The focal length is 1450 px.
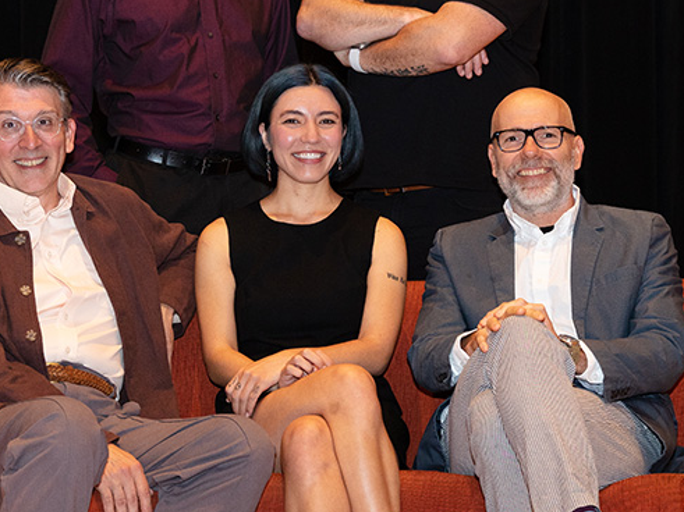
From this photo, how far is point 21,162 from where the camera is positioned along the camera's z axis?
9.18ft

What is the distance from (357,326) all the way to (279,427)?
373mm

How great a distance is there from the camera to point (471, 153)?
334 cm

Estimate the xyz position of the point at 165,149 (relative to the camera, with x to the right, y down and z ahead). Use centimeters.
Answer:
(-42, -25, 341)

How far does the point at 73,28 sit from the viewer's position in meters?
3.44

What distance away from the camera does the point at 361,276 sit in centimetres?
301

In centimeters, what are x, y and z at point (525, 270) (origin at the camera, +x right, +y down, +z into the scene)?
(37, 3, 296)

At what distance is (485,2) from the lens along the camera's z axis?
3262 mm

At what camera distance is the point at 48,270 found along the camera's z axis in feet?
9.15

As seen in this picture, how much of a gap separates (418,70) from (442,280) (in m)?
0.55

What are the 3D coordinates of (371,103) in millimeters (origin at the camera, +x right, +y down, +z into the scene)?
(68, -358, 3401)

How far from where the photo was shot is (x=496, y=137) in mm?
3001

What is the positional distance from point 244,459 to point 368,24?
119 cm

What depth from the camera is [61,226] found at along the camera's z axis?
2.83 meters

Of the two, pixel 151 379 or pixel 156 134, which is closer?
pixel 151 379

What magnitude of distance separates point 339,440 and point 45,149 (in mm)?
807

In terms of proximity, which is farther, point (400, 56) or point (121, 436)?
point (400, 56)

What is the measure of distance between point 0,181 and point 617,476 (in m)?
1.31

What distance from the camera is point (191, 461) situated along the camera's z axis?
2.58m

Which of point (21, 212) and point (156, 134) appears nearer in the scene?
point (21, 212)

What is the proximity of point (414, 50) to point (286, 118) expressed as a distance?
402 mm
